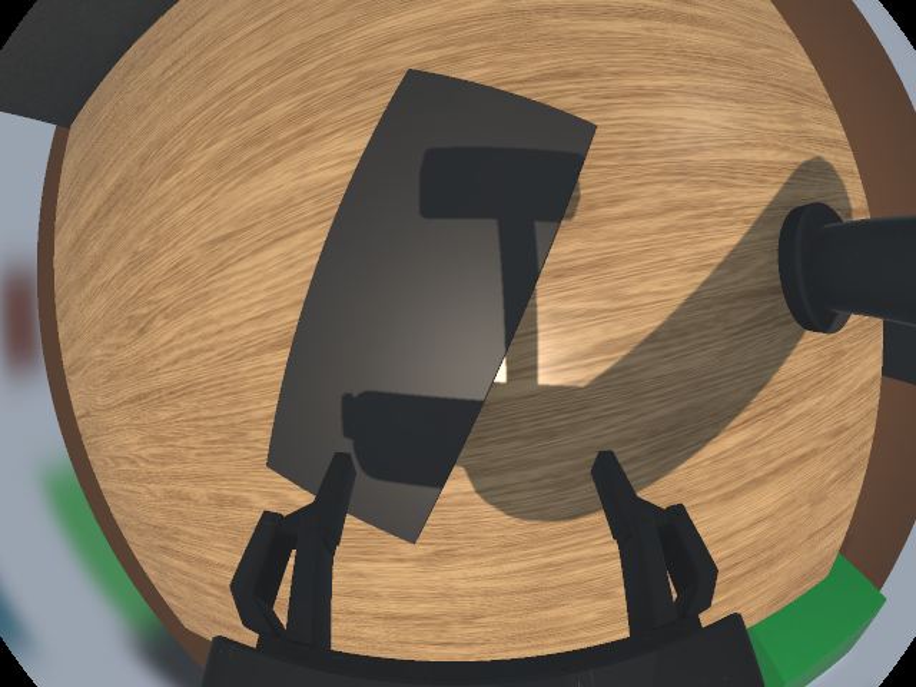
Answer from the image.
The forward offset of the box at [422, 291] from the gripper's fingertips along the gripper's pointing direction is 0.064 m.
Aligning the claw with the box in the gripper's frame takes 0.023 m to the left and 0.045 m up.
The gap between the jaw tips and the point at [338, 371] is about 0.087 m.
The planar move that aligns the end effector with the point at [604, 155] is 0.074 m to the right and 0.115 m up.
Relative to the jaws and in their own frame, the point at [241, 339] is 0.151 m to the left, 0.007 m up and 0.089 m forward.
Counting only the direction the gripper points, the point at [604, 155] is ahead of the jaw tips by 0.101 m.
